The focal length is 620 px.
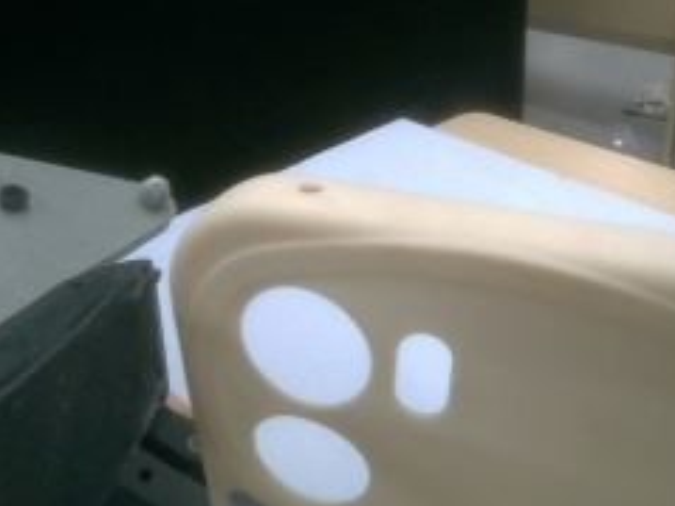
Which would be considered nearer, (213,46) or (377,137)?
(377,137)

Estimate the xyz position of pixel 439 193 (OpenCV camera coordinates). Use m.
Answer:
(0.081, -0.047, 0.475)

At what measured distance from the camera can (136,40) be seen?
41.09 inches

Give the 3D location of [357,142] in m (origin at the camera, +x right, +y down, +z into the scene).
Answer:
(0.020, -0.104, 0.577)

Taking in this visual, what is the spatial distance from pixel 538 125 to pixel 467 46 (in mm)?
698

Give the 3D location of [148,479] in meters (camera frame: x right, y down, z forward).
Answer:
(-0.044, 0.054, 0.153)

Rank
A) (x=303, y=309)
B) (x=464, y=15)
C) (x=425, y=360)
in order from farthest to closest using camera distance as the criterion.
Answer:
1. (x=464, y=15)
2. (x=303, y=309)
3. (x=425, y=360)

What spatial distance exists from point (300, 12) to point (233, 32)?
170mm

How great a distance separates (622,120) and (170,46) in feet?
4.992

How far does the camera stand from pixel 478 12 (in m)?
1.386

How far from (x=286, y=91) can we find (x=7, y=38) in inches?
21.04

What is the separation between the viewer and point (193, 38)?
3.662 feet

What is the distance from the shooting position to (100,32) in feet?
3.264

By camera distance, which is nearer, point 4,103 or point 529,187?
point 529,187

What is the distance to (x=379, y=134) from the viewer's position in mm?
588

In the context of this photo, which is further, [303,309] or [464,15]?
[464,15]

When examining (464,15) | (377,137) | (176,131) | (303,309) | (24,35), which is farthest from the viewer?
(464,15)

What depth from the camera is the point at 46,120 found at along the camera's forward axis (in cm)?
98.0

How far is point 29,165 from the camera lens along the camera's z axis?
0.362 feet

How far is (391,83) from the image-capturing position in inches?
59.57

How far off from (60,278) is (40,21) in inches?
38.30

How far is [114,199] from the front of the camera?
11.5 centimetres

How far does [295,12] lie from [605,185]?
0.941m
